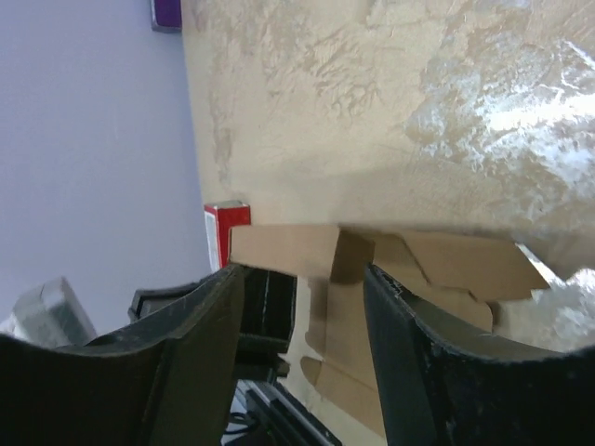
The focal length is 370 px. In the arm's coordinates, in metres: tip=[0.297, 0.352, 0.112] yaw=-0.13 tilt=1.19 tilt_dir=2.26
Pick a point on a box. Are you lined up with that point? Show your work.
Box: at (463, 273)
Spot straight below the gripper: (330, 267)
Error right in the image ~ 0.019 m
Error up in the image ~ -0.008 m
Image right, in the arm's axes = (cos(yaw), sin(yaw)) = (cos(-0.13), sin(-0.13)) = (0.992, -0.130)
Image up, in the arm's axes = (-sin(yaw), cos(yaw)) = (0.130, 0.992)
Move = error right * image right + error up * image up = 0.019 * (0.992, -0.130) + (-0.008) * (0.130, 0.992) = (0.018, -0.010) m
Target = tip + move = (0.297, 0.352) + (0.018, -0.010) = (0.315, 0.342) m
Distance to move = sqrt(0.018**2 + (-0.010)**2) = 0.021 m
Lined up (within 0.02 m)? 0.021 >= 0.02, so no
